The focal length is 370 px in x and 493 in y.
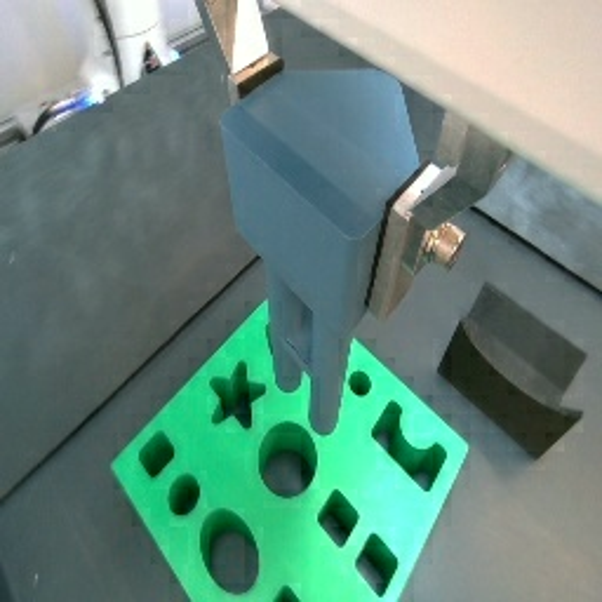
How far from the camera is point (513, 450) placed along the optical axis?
391 mm

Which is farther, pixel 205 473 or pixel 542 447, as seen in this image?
pixel 542 447

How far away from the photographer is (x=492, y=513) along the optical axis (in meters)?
0.36

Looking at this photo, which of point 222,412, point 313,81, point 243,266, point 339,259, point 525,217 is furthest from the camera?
point 525,217

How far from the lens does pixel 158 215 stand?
16.77 inches

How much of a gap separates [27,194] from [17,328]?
0.10 m

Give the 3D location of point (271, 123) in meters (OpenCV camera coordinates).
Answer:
(-0.008, -0.051, 0.139)

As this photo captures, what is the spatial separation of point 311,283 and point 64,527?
345 millimetres

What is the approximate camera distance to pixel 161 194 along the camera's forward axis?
426 millimetres

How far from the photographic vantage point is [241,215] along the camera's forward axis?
16.2 cm

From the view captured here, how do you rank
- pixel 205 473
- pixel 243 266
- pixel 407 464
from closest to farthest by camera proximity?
pixel 205 473 < pixel 407 464 < pixel 243 266

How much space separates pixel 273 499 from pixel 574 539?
29.2cm

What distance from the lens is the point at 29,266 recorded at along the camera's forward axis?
0.35 metres

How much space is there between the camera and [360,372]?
0.38 metres

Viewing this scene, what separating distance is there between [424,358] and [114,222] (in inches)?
14.75

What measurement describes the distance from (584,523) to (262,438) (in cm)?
32.0

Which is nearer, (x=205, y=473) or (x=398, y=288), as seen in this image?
(x=398, y=288)

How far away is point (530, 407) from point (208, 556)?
0.32 meters

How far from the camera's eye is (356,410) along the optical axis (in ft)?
1.17

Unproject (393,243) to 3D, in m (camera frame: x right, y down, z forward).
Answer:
(0.033, -0.015, 0.123)

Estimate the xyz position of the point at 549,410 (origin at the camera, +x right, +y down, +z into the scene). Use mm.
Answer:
(244, 77, 348)

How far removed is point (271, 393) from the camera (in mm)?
362
